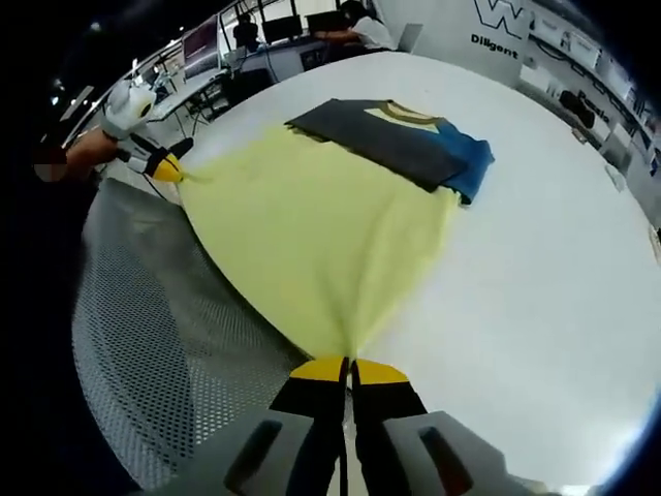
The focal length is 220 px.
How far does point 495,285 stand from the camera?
190mm

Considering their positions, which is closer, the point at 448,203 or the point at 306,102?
the point at 448,203

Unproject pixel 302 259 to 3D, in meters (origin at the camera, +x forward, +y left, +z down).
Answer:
(0.226, 0.043, 0.000)

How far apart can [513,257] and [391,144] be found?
0.233 meters

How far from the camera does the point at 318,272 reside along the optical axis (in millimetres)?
217

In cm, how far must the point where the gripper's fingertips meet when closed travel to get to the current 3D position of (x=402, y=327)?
7.2

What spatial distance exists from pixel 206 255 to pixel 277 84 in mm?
665

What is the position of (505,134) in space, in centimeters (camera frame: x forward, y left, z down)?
(31.5, -35.1, -27.0)

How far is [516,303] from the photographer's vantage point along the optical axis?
0.178 m

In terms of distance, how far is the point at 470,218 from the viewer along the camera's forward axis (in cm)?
22.9

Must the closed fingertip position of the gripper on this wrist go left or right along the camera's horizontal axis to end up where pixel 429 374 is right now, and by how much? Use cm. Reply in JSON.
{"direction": "right", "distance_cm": 6.5}

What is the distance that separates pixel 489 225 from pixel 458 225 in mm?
46

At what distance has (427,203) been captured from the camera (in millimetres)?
241

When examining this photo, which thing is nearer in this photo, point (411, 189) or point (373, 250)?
point (373, 250)

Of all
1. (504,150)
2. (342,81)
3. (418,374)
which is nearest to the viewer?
(418,374)

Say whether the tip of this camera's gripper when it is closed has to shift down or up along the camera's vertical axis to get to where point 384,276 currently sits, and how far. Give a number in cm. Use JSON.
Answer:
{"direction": "up", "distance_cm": 3.9}

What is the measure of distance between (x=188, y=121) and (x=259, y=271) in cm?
430.4

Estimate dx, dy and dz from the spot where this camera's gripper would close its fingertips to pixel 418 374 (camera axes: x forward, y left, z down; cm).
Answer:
(3.8, -5.5, 4.6)

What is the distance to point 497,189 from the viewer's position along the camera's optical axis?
9.71 inches

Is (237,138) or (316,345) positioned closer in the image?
(316,345)

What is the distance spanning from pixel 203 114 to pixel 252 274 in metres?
4.055

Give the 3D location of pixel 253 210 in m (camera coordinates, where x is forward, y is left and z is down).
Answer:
(0.266, 0.118, -0.065)

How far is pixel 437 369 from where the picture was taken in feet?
0.540

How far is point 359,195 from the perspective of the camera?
0.846 ft

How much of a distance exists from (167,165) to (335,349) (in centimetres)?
33.5

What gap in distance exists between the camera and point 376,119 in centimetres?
33.2

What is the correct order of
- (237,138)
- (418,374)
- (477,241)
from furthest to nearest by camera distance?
1. (237,138)
2. (477,241)
3. (418,374)
